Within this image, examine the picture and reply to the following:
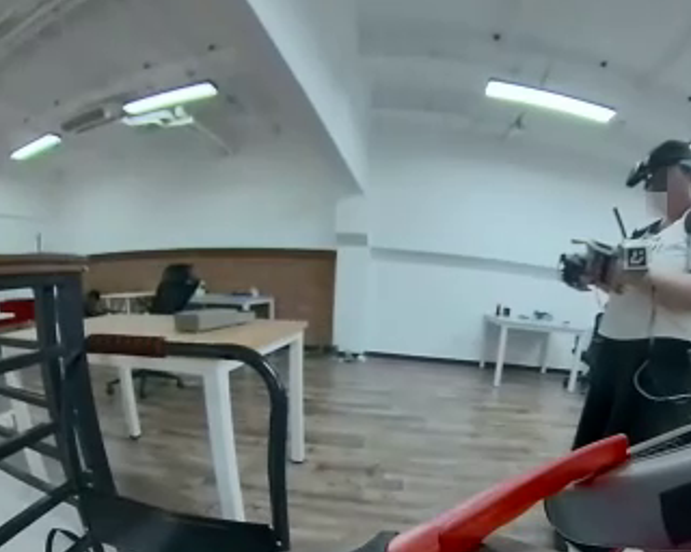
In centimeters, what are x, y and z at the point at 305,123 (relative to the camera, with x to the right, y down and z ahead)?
(-31.1, -112.6, 250.2)

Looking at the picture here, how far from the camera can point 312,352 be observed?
441.1cm

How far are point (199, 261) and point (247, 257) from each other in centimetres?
77.4

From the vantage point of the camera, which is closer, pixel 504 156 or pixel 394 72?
pixel 394 72

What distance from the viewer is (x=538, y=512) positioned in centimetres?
103.0

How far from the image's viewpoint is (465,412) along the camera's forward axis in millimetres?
2320

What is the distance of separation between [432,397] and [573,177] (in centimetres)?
343.0

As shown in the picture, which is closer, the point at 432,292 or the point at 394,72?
the point at 394,72

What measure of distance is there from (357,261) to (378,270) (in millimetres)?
303

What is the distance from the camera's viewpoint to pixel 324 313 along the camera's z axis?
447.2 centimetres

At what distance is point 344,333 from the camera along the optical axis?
4.29 m

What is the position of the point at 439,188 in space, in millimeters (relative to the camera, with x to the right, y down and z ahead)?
(1141, -1140, 4149)

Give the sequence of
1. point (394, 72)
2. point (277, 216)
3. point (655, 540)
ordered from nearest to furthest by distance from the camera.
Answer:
point (655, 540)
point (394, 72)
point (277, 216)

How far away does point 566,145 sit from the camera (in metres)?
3.77

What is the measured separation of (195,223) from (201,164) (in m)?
0.85

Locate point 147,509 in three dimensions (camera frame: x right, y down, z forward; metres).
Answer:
(-0.396, 0.400, 0.485)

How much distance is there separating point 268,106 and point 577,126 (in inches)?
144.72

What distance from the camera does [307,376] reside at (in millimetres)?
3259

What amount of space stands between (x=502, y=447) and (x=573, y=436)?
2.243ft

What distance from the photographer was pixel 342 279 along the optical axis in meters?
4.33

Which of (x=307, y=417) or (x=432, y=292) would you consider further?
(x=432, y=292)

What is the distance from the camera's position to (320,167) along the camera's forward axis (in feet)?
14.96

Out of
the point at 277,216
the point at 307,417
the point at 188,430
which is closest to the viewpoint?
the point at 188,430
